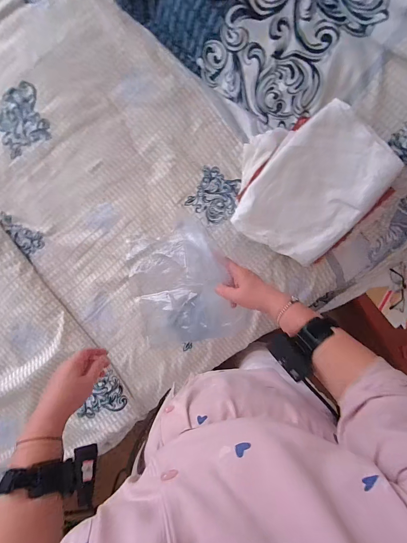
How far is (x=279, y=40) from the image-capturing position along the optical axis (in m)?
0.628

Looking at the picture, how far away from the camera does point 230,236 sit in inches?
27.70

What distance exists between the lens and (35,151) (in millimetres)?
754

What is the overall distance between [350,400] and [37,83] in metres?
0.890

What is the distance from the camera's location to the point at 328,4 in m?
0.598

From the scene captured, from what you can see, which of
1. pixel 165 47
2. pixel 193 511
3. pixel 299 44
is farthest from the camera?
pixel 165 47

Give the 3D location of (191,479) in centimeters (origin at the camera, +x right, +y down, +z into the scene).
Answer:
(-0.9, 16.8, 21.5)

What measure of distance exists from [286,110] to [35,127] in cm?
57.6

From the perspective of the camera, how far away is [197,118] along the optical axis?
72.6cm

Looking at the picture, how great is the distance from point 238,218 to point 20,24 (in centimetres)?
63.3

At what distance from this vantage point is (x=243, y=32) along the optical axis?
64.0 cm

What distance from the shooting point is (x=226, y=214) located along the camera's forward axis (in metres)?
0.711

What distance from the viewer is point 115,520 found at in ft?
0.676

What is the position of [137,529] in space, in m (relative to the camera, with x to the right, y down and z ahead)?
(-0.046, 0.183, 0.190)

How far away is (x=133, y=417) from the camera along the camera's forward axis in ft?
2.354

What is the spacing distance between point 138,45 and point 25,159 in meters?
0.368

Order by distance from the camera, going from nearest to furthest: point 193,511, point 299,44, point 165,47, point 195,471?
point 193,511 → point 195,471 → point 299,44 → point 165,47

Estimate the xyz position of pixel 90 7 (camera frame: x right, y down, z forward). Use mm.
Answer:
(-241, -574, 732)

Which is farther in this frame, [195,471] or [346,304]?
[346,304]

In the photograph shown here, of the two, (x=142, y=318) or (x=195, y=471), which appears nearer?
(x=195, y=471)

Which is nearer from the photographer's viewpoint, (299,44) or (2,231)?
(299,44)

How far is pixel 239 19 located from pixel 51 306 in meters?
0.753

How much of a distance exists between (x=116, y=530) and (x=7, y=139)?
83.4 cm
